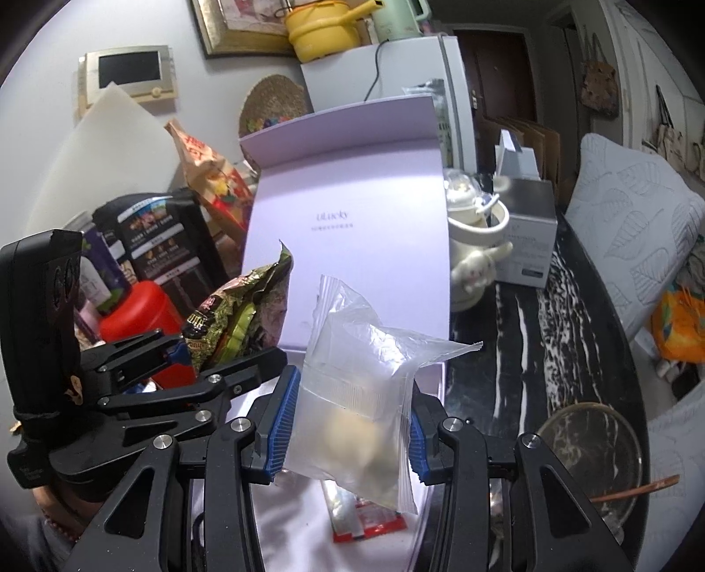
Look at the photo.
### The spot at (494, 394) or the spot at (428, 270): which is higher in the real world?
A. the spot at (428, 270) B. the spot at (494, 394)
A. the spot at (428, 270)

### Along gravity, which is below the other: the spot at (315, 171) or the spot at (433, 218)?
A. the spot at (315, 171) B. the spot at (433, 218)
B. the spot at (433, 218)

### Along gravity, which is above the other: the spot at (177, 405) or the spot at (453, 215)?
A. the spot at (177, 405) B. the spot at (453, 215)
A. the spot at (177, 405)

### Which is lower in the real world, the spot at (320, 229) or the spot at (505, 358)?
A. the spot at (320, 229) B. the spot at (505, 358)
B. the spot at (505, 358)

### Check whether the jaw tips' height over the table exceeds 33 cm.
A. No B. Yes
A. No

